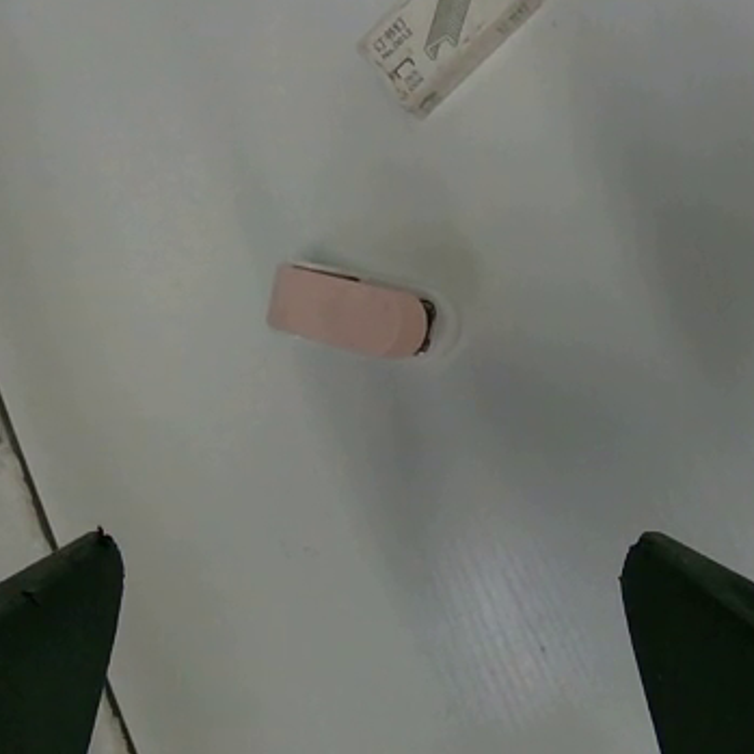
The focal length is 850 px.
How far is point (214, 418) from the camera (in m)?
0.343
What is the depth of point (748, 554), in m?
0.258
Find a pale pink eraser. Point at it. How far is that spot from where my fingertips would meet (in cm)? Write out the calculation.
Where the fingertips would meet: pixel (371, 551), depth ~ 14.9 cm
Pale pink eraser: pixel (340, 310), depth ~ 27.6 cm
Forward = object depth - fingertip depth = 27.6 - 14.9 = 12.7 cm
Right of the fingertips ~ -1.2 cm
Down from the fingertips ~ -6.0 cm
Total distance = sqrt(forward**2 + right**2 + down**2) = sqrt(12.7**2 + (-1.2)**2 + (-6.0)**2) = 14.1 cm
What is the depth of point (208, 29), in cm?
33.0
